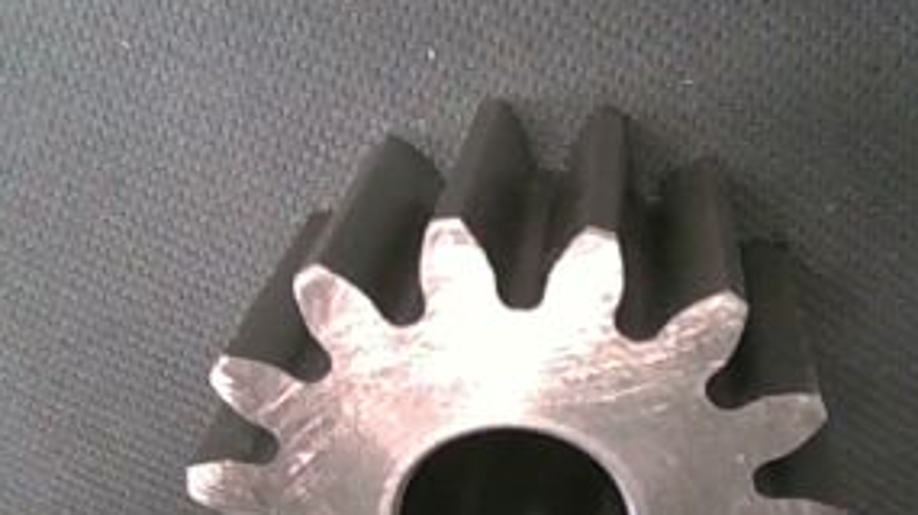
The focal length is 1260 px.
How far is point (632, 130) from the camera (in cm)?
9.1
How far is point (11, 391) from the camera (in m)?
0.10
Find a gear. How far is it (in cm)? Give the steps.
Location: (513, 387)
Edges: (222, 511), (810, 367)
Apparent size = √((810 - 222)² + (511 - 367)²) = 605 px
Actual size ≈ 3.8 cm
Distance from the camera = focal length · actual size / apparent size = 1260 · 3.8 / 605 = 7.9 cm
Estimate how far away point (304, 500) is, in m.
0.08
